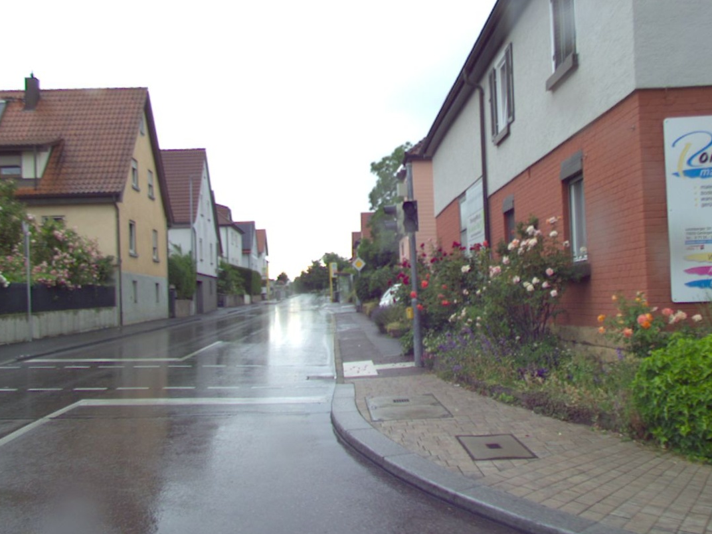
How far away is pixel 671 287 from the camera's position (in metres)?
7.26

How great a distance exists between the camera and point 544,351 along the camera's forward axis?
8655 millimetres

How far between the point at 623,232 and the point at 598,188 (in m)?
1.02

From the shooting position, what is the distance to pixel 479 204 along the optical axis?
51.8 ft

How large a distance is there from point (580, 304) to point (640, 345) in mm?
2184

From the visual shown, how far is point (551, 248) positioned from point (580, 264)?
480 mm

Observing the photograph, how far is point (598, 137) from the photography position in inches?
338

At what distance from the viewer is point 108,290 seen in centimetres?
2537

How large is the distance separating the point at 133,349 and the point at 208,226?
18408 mm

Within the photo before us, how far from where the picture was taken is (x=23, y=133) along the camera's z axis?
93.6 ft

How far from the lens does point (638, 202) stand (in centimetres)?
755

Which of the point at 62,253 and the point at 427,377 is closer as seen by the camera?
the point at 427,377

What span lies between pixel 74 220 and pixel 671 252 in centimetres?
2385

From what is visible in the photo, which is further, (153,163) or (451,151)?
(153,163)

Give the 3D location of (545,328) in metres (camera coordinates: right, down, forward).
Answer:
(2.64, 0.83, 9.19)

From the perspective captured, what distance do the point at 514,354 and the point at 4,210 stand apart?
19.9 m

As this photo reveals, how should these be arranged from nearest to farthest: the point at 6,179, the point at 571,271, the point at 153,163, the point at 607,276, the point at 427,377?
the point at 607,276, the point at 571,271, the point at 427,377, the point at 6,179, the point at 153,163

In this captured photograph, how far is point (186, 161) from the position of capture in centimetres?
4380

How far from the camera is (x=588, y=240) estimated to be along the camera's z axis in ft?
32.0

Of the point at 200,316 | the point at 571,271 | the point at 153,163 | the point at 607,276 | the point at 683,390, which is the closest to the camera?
the point at 683,390

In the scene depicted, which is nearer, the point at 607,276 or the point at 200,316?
the point at 607,276

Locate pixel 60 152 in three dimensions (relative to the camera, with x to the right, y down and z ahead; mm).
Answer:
(-12343, -4653, 27747)

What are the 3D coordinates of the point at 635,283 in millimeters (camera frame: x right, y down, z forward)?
(3214, 181, 7623)
